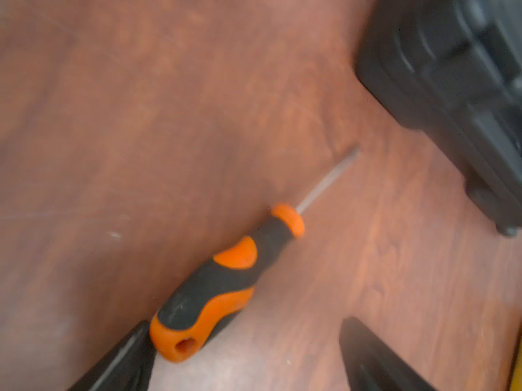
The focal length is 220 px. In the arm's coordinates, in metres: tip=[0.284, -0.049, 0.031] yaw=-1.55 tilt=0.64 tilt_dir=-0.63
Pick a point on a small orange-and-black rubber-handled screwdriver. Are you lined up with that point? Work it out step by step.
Small orange-and-black rubber-handled screwdriver: pixel (223, 281)
Where the gripper would land if lowered vertically: (235, 307)
Gap right in the image ≈ -0.014 m
Gap up in the image ≈ 0.020 m
Image right, in the arm's axes = (cos(yaw), sin(yaw)) = (cos(-1.55), sin(-1.55)) = (0.021, -1.000)
Image up, in the arm's axes = (-sin(yaw), cos(yaw)) = (1.000, 0.021)
Move = gap right × image right + gap up × image up = -0.014 × (0.021, -1.000) + 0.020 × (1.000, 0.021) = (0.020, 0.014) m
Target = tip + move = (0.284, -0.049) + (0.020, 0.014) = (0.304, -0.035) m
Length of the move = √(0.020² + 0.014²) = 0.024 m
Lined up (within 0.02 m)? 0.024 ≥ 0.02, so no
